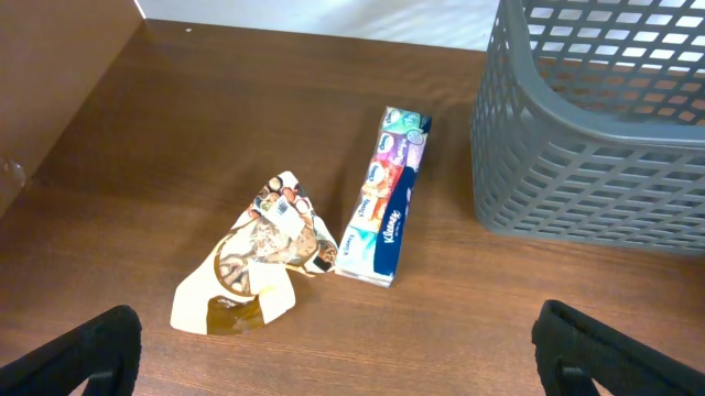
| the tissue pack at pixel column 384, row 198 z distance from camera | 46.9 centimetres |
| the crumpled snack packet at pixel column 259, row 253 camera distance | 43.9 centimetres |
| the surface at column 237, row 21 to the surface at column 662, row 147 depth separation | 47.5 centimetres |
| the surface at column 396, row 34 depth (from camera) | 69.6 centimetres |
| depth of the surface at column 84, row 118 | 61.4 centimetres |
